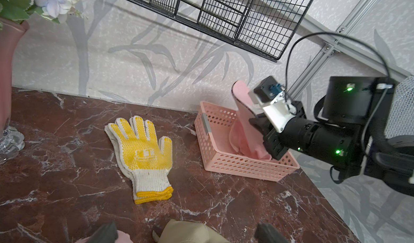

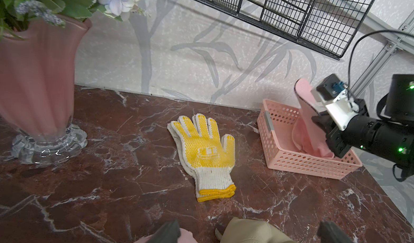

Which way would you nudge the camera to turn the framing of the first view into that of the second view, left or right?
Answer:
left
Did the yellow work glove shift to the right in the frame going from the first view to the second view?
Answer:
yes
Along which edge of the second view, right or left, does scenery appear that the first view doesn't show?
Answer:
left
